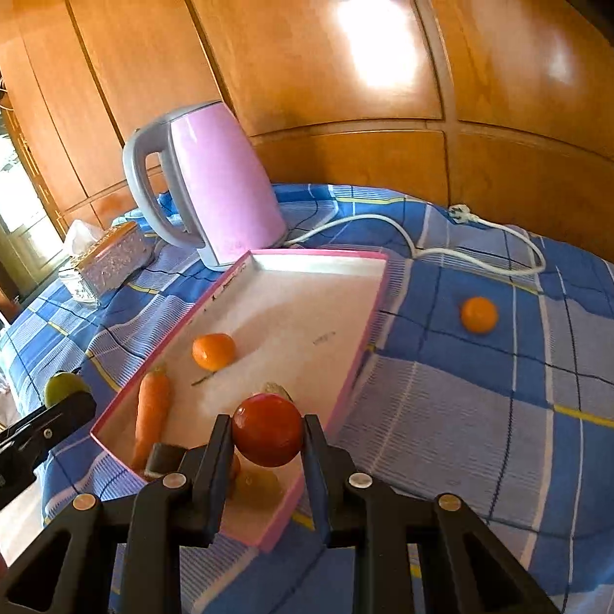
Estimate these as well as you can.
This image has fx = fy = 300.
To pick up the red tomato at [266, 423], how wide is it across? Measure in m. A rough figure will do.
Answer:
0.03 meters
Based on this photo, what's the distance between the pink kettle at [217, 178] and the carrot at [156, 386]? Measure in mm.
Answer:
263 millimeters
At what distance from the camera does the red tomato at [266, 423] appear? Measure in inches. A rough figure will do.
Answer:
4 inches
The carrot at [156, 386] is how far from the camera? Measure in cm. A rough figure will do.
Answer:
26 centimeters
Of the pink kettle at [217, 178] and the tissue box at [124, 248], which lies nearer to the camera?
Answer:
the pink kettle
